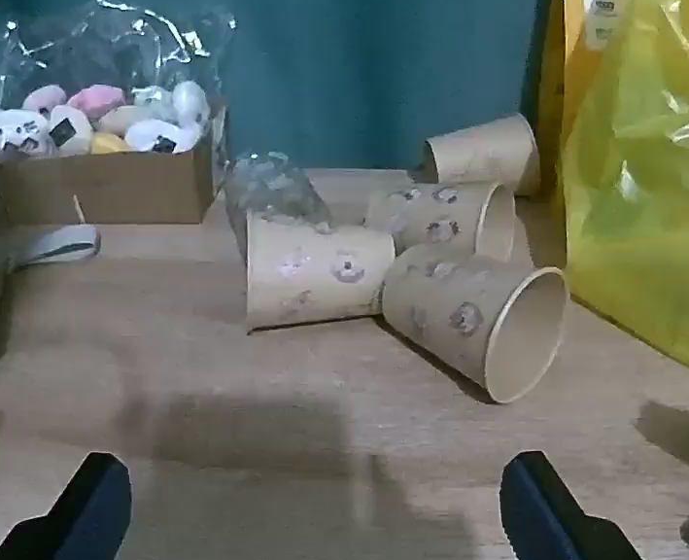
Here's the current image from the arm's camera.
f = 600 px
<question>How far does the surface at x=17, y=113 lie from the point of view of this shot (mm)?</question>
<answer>429</answer>
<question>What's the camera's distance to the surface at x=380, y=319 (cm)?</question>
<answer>35.9</answer>
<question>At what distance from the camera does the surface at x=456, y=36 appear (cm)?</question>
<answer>45.4</answer>
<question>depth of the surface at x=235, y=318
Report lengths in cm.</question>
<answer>36.5</answer>
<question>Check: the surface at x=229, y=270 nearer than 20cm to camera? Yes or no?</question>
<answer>no</answer>
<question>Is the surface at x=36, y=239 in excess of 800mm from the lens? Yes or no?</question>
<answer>no</answer>
